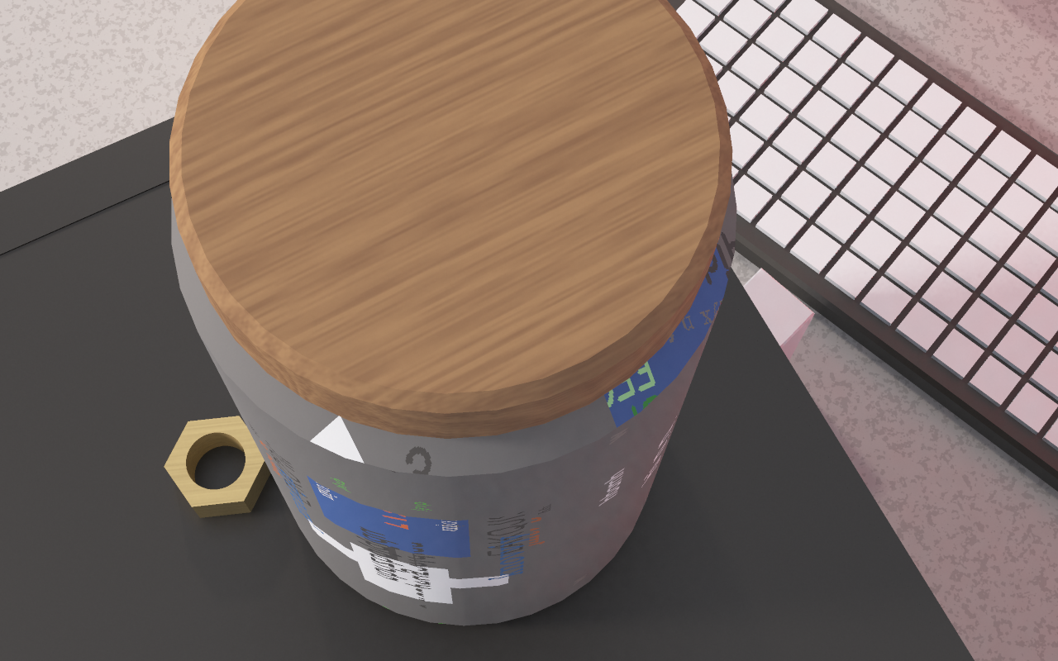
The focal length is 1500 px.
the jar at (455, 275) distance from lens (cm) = 19.4
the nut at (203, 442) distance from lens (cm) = 32.9
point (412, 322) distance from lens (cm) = 19.2
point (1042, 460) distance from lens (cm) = 63.1
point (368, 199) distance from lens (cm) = 19.8
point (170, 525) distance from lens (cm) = 32.9
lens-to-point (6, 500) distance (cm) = 33.0
